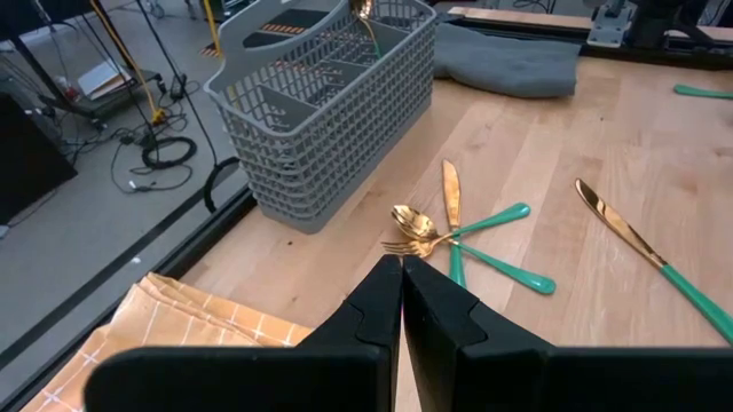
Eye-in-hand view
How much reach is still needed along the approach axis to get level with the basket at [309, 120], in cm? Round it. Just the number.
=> 25
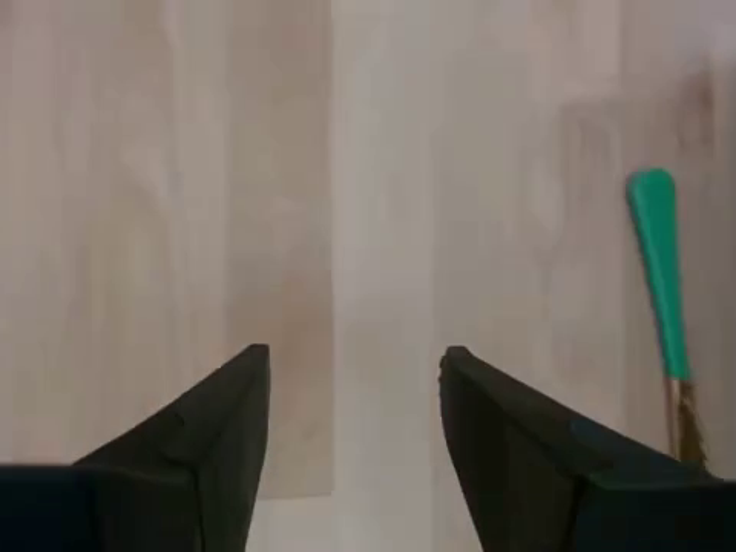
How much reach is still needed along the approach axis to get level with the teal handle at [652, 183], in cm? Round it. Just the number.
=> 14
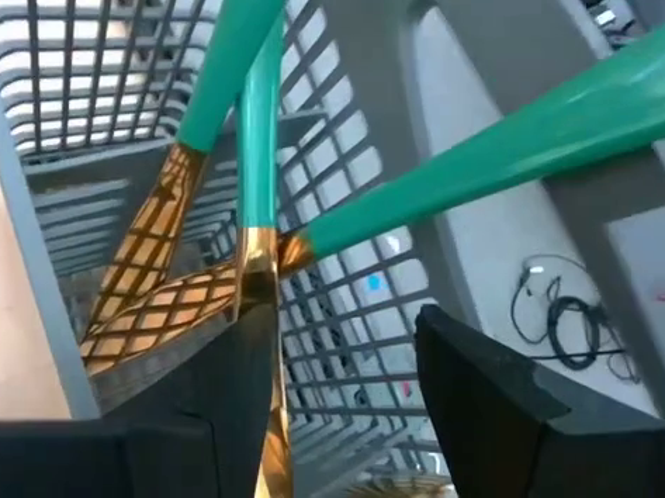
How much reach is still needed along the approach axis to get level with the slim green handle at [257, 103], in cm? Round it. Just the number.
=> 2
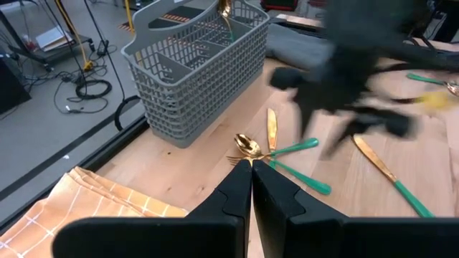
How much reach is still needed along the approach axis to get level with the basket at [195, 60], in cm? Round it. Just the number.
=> 42
